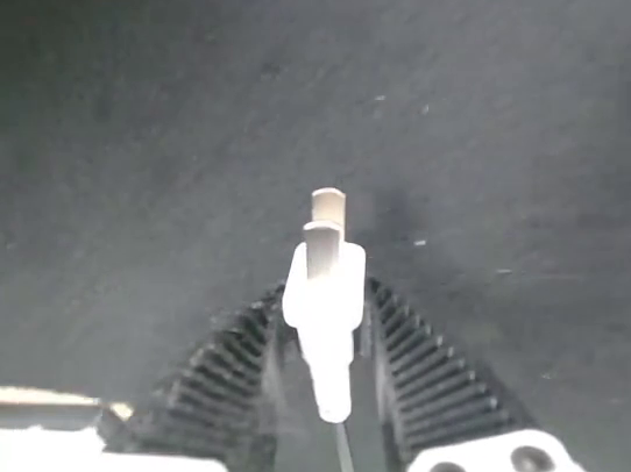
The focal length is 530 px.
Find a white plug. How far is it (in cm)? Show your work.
Pixel: (324, 291)
Endpoints: (283, 300), (362, 309)
Size in pixels = sqrt((362 - 283)^2 + (309 - 300)^2) = 80 px
True size ≈ 1.7 cm
Distance from the camera = focal length * true size / size in pixels = 530 * 1.7 / 80 = 11.3 cm
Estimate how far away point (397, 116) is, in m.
0.12
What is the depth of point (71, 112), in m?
0.12
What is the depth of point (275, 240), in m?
0.13
